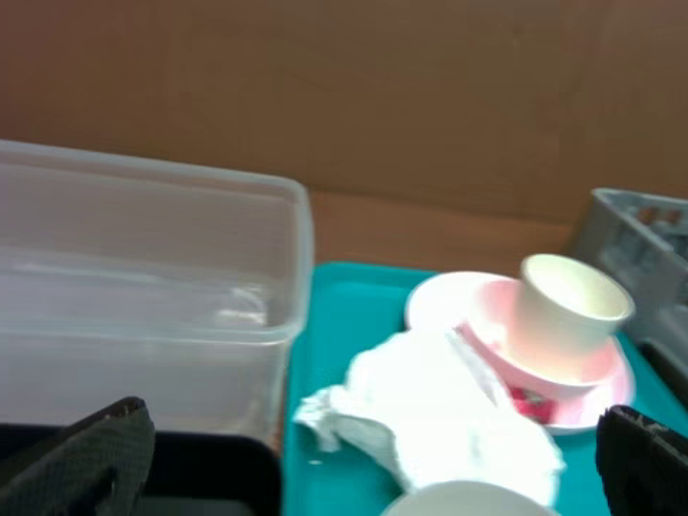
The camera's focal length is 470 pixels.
Question: How far is the white napkin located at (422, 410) displaced sideways from the gripper fingers? In centimetres, please.
Answer: right 2.7

Question: 6cm forward along the gripper axis — would that still leave it short of the white napkin?
Answer: yes

Question: Checking alignment with the white cup located at (574, 306): does the arm go left or right?
Answer: right

Question: How far ahead along the tool axis is the white cup located at (574, 306) from the TCP? In centimetres, please. Digits only.
Answer: 19.8

